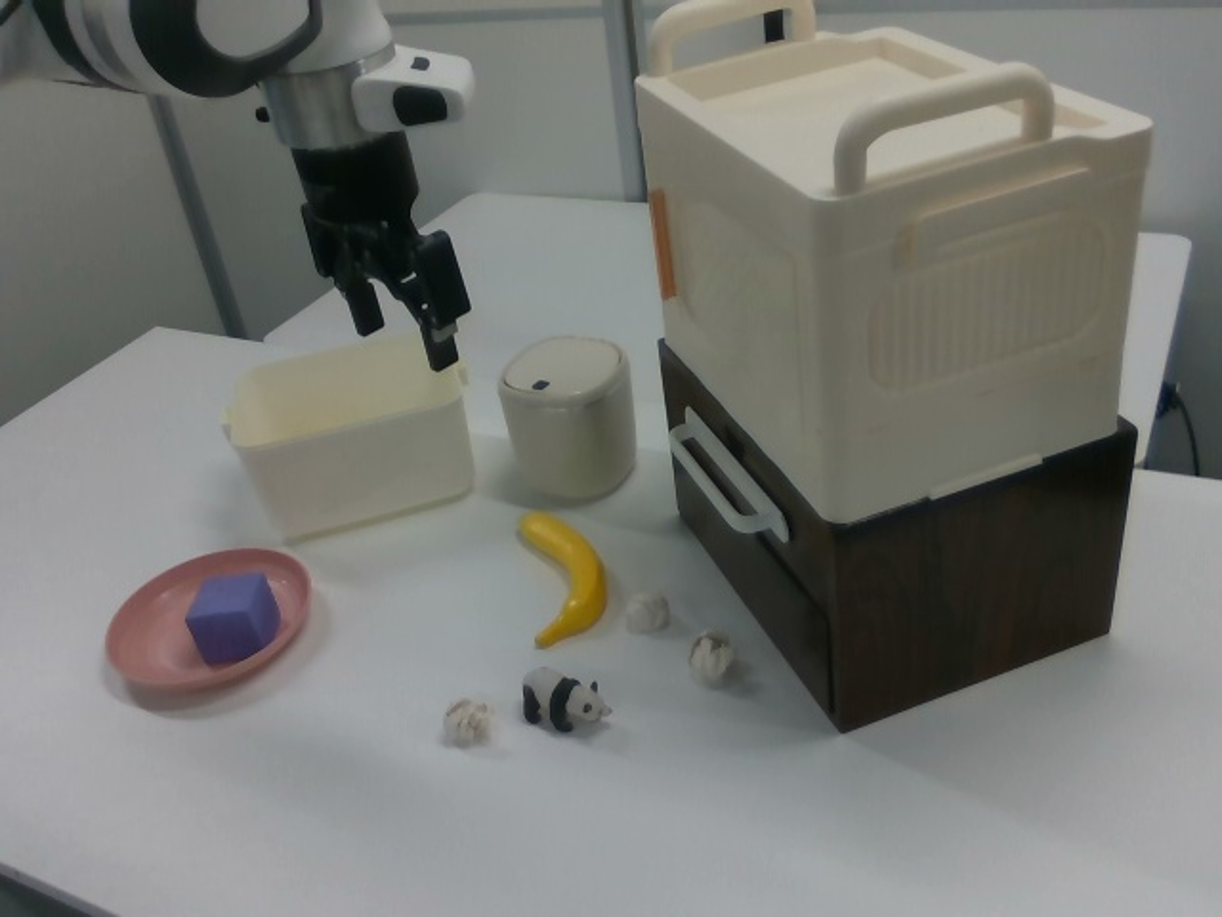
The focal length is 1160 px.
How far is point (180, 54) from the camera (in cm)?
60.9
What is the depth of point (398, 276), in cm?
79.3
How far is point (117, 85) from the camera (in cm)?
66.2
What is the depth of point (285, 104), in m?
0.710
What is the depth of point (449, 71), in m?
0.727
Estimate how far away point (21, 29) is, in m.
0.652
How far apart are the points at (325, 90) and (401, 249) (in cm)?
11.4
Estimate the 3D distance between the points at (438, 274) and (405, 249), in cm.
3.1
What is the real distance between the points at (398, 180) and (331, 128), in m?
0.059
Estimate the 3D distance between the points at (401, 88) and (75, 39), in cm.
18.2
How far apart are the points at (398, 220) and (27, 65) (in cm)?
22.9
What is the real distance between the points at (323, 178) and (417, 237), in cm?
6.9
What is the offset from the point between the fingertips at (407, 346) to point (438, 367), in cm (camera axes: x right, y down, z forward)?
2.8, 1.8, -3.8
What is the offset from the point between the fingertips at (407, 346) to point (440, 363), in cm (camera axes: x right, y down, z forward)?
3.0, 1.6, -3.8
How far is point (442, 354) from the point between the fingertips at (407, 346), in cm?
5.8
